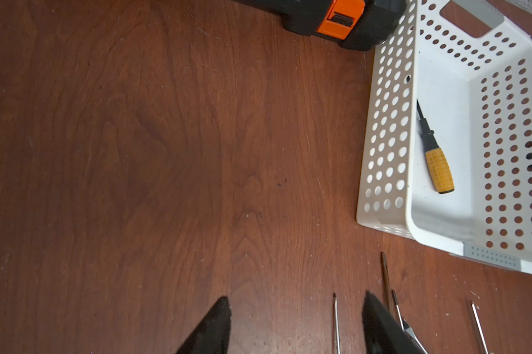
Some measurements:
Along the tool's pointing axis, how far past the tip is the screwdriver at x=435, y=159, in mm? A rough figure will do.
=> 212 mm
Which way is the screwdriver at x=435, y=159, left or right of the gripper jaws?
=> Right
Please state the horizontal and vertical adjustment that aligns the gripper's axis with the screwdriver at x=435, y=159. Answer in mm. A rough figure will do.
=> Right: 181 mm / down: 35 mm
